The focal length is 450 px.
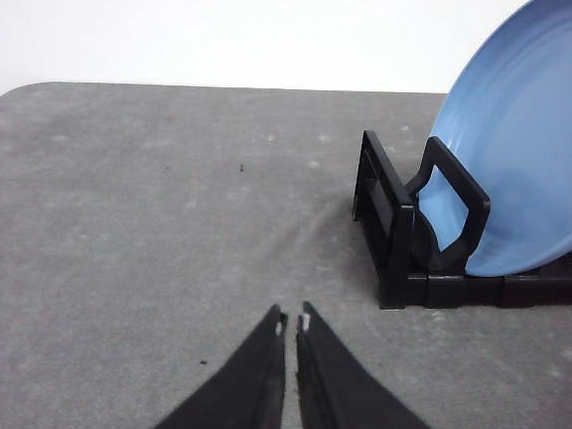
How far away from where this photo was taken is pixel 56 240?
0.353 metres

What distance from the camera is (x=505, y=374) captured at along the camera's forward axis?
10.13 inches

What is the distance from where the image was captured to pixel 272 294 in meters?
0.309

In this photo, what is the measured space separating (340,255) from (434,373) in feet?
0.383

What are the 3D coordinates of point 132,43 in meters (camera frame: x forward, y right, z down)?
(0.681, -0.230, -0.258)

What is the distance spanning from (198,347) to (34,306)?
4.49 inches

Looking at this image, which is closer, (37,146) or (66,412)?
(66,412)

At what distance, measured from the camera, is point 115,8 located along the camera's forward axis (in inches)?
25.85

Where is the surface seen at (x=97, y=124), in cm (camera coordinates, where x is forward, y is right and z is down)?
(56.3, -23.3, -11.1)

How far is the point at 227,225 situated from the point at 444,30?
1.621 feet

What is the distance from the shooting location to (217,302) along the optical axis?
0.985 ft

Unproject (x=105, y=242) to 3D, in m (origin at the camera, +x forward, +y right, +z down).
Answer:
(0.354, -0.140, 0.022)

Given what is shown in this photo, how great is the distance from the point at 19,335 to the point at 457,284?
27.3 cm

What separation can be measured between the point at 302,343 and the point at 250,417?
0.099 ft

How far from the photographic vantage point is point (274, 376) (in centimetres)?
8.9

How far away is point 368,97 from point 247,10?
220 mm

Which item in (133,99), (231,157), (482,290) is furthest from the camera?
(133,99)

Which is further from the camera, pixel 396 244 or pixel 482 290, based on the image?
pixel 482 290

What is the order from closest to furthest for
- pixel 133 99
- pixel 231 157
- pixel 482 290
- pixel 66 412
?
pixel 66 412, pixel 482 290, pixel 231 157, pixel 133 99

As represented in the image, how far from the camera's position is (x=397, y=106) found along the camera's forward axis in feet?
2.159

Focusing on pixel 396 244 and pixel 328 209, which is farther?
pixel 328 209

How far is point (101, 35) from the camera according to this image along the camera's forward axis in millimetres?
676

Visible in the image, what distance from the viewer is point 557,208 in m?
0.273
